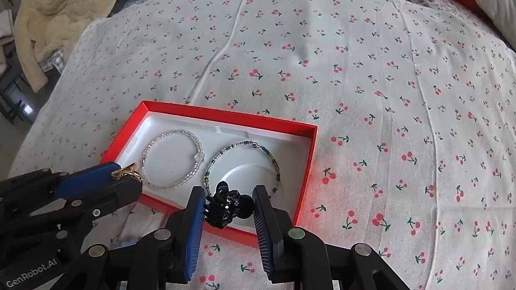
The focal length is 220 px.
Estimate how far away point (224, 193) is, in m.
0.115
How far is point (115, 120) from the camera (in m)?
0.290
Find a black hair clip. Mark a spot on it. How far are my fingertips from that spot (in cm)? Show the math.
Where the fingertips would meet: pixel (231, 197), depth ≈ 12.9 cm
Black hair clip: pixel (226, 206), depth ≈ 11.0 cm
Ahead = object depth - fingertip depth = 11.0 - 12.9 = -1.9 cm
Right of the fingertips ≈ -0.3 cm
Down from the fingertips ≈ 0.0 cm
Distance = √(ahead² + right² + down²) = √((-1.9)² + (-0.3)² + 0.0²) = 1.9 cm
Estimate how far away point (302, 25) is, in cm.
29.2
